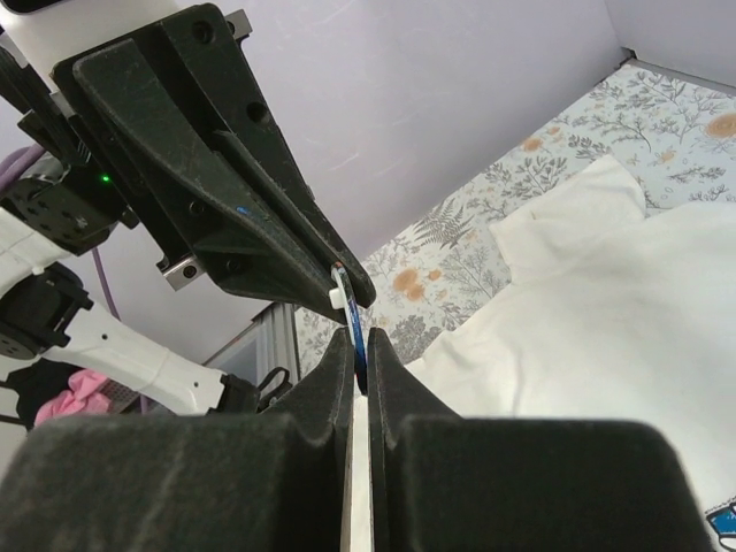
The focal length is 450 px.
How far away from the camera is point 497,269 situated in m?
0.61

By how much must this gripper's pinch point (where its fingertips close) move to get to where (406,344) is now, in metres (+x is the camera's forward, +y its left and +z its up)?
(0.485, -0.055, -0.070)

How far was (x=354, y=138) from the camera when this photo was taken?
75.5 centimetres

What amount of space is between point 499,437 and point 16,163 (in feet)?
1.17

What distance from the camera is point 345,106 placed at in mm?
722

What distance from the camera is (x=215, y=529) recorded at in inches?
1.15

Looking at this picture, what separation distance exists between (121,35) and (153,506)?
0.592 ft

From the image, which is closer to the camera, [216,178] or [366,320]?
[216,178]

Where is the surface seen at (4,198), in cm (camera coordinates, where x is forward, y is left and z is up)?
(28.0, 22.8, 5.2)

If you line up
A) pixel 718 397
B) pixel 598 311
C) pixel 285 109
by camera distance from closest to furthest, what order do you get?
pixel 718 397 → pixel 598 311 → pixel 285 109

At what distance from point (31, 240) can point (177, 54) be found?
25.5 cm

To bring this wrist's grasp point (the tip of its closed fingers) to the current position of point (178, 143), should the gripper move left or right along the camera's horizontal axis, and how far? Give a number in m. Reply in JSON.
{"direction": "left", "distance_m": 0.065}

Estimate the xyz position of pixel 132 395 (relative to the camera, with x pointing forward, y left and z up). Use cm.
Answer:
(96.7, 50.8, -24.6)

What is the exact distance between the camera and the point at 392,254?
78.2 centimetres

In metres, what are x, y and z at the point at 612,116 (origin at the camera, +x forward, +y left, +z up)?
(0.655, -0.357, 0.240)

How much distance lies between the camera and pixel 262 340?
875mm

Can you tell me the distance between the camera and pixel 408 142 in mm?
776

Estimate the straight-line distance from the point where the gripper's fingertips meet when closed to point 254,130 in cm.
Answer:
8.5

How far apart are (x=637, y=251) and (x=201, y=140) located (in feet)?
1.63

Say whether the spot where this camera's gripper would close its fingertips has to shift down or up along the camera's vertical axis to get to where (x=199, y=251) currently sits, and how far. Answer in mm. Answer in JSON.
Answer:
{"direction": "up", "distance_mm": 32}

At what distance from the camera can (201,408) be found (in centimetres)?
56.2

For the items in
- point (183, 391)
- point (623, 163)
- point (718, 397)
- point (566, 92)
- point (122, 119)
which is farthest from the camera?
point (566, 92)

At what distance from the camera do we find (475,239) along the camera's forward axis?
0.68 meters

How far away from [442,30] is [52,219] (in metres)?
0.61

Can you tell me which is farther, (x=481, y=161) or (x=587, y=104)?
(x=481, y=161)

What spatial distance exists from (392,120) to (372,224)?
0.646ft
